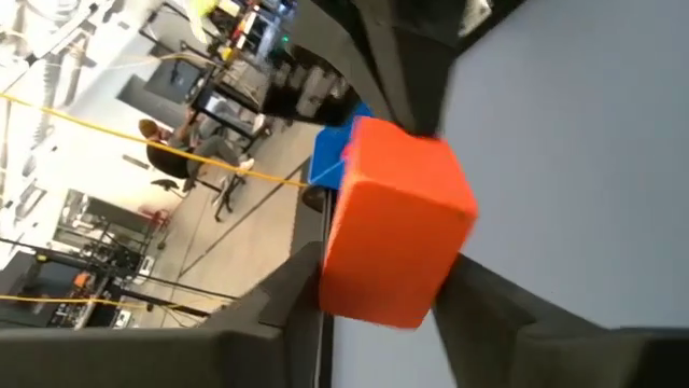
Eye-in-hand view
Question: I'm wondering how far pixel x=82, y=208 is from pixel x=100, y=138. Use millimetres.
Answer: 881 millimetres

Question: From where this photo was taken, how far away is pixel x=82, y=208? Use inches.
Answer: 165.0 inches

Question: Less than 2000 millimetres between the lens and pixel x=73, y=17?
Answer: No

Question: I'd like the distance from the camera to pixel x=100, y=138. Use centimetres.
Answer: 424.9 centimetres

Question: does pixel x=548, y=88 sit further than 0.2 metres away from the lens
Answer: Yes

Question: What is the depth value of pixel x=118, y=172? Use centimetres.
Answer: 437.2 centimetres

